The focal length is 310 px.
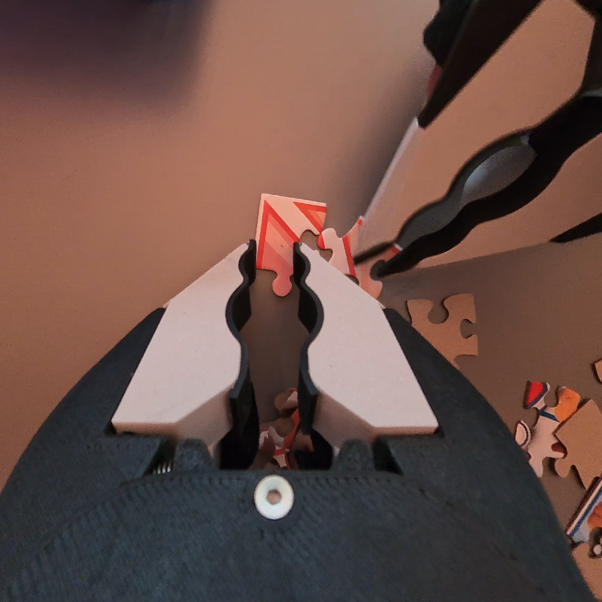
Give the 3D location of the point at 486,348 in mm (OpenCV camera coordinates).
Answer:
(100, 24, 184)

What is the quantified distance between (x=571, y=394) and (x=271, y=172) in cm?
20.8

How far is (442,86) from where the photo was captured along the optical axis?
94mm

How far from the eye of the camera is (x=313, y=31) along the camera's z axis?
0.502 ft

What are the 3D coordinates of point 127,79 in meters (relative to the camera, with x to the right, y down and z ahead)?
(-0.082, -0.105, 0.134)

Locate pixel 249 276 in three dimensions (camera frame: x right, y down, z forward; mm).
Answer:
(-22, -11, 126)

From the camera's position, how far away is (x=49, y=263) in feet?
0.43

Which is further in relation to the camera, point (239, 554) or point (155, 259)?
point (155, 259)

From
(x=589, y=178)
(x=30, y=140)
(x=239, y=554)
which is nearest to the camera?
(x=239, y=554)

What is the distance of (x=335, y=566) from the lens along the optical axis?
0.149 ft

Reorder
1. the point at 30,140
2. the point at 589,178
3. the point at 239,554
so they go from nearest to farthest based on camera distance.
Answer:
the point at 239,554, the point at 589,178, the point at 30,140

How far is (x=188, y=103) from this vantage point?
14.1 cm

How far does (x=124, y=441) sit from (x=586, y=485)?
9.86 inches

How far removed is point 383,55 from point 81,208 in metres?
0.17

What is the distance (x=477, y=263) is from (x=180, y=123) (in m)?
0.17

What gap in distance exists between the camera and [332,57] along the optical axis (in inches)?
6.14

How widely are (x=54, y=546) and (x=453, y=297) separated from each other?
0.592 feet

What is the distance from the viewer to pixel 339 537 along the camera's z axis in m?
0.05

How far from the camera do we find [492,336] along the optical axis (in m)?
0.18

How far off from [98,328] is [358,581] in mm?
139

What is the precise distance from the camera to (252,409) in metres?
0.15
